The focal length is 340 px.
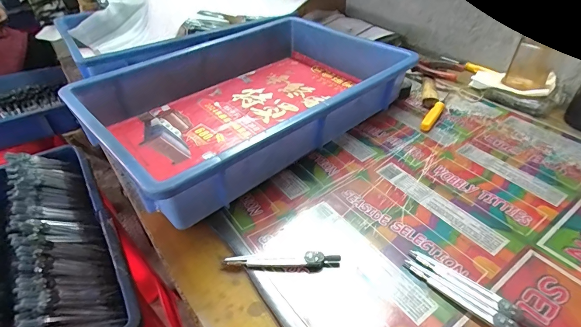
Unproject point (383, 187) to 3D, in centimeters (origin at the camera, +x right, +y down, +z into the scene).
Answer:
(11.1, 2.9, 40.3)

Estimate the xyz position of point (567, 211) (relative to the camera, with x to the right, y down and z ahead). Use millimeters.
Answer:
(302, 52, 366)

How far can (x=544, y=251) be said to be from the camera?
1.076ft

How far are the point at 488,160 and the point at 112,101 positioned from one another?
53.4cm

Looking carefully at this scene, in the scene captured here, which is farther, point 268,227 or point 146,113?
point 146,113

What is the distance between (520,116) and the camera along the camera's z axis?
51.2 centimetres

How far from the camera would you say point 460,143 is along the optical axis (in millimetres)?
465

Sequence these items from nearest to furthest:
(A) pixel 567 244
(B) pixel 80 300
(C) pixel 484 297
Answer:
(C) pixel 484 297 < (A) pixel 567 244 < (B) pixel 80 300

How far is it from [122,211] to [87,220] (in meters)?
0.722

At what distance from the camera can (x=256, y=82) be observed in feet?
1.986

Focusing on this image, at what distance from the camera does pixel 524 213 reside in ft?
1.202

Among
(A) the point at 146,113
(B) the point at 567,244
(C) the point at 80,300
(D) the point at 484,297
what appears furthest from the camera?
(A) the point at 146,113

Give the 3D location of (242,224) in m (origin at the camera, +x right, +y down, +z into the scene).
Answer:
(-0.051, 0.066, 0.361)

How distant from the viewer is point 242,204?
0.382m

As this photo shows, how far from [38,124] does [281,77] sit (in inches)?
22.43

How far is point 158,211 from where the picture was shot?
35.9 cm

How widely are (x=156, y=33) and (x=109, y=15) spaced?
3.89 inches

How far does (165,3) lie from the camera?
0.776 m

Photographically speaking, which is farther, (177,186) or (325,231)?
(325,231)

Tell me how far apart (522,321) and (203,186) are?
0.293m

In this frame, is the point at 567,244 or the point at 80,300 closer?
the point at 567,244

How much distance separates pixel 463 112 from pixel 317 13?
399 millimetres

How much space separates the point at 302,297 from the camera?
29.6 centimetres
